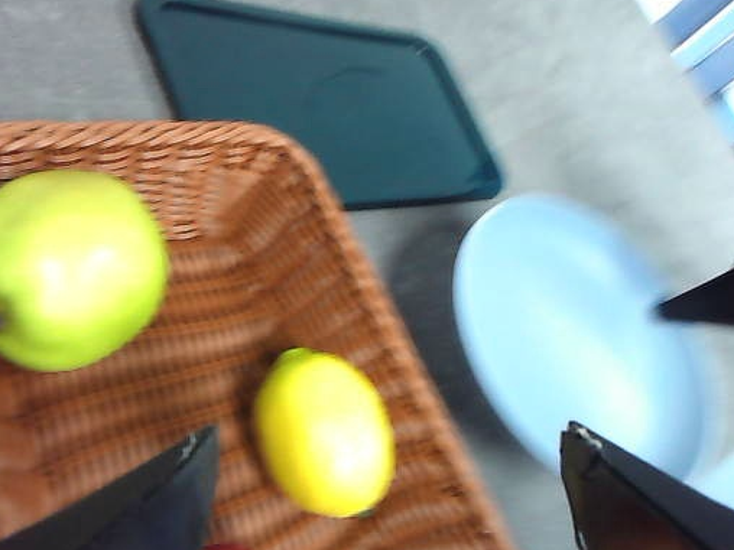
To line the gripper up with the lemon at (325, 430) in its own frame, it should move 30 millimeters left and 76 millimeters down.
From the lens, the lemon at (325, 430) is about 284 millimeters away.
